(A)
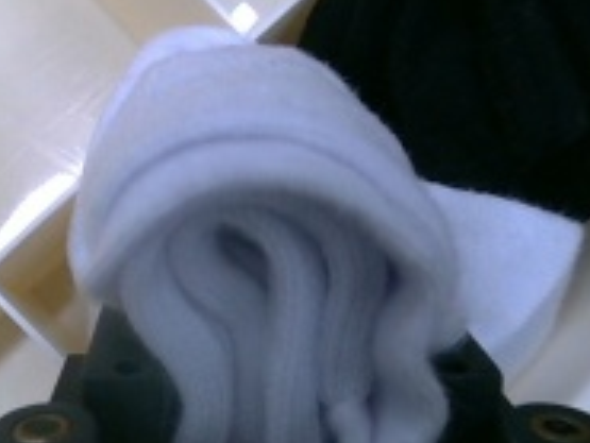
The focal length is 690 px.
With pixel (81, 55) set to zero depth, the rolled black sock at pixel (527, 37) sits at -5 cm.
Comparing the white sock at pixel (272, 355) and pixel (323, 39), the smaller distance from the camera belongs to the white sock at pixel (272, 355).
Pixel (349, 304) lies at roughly 7 cm from the camera.
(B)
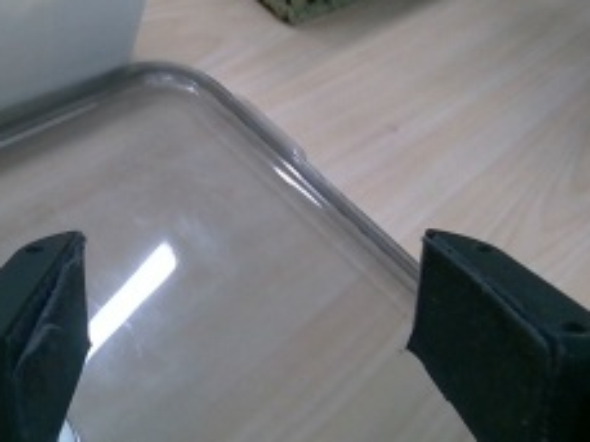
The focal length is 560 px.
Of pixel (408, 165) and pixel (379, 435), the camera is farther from pixel (408, 165).
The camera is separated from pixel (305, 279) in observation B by 21 cm.
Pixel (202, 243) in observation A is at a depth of 7 cm.
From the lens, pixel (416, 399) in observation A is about 7 cm away.
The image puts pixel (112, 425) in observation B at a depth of 15 cm.
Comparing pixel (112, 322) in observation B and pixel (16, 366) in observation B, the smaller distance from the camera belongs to pixel (16, 366) in observation B.
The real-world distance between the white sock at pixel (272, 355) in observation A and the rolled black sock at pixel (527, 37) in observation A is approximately 6 cm.
